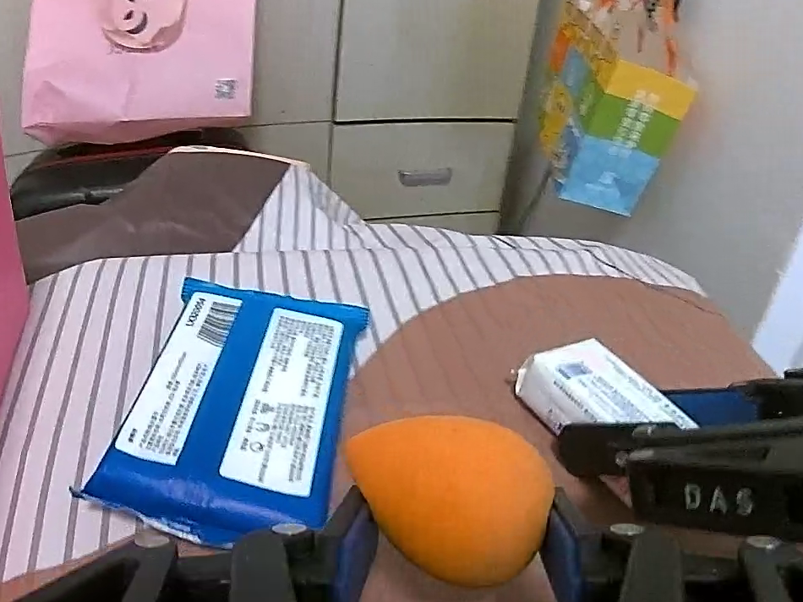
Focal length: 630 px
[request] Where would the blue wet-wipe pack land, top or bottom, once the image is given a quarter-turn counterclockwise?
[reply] bottom
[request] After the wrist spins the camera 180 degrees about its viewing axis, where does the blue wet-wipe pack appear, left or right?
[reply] right
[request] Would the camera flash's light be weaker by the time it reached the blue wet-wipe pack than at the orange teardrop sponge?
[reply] yes
